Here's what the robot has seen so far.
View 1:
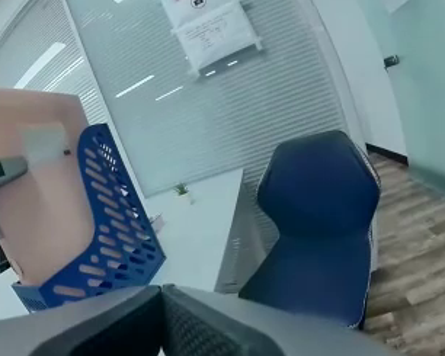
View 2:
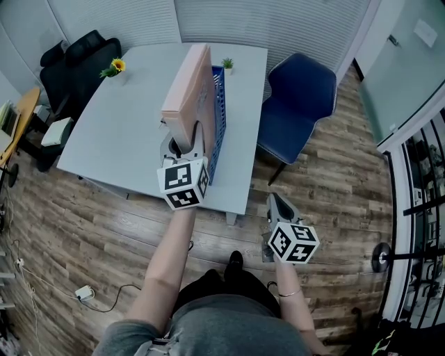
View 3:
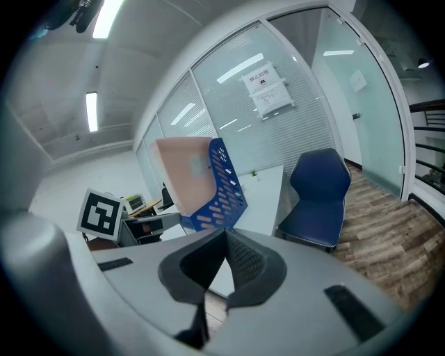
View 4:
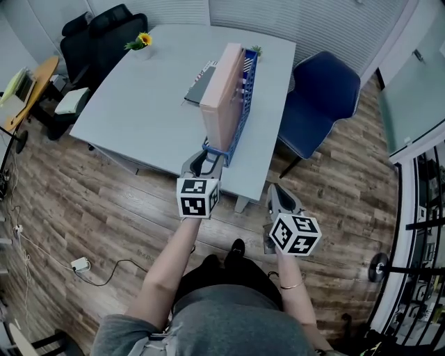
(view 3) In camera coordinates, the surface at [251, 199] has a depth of 49.2 centimeters.
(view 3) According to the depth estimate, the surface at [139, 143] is 242.3 centimeters from the camera.
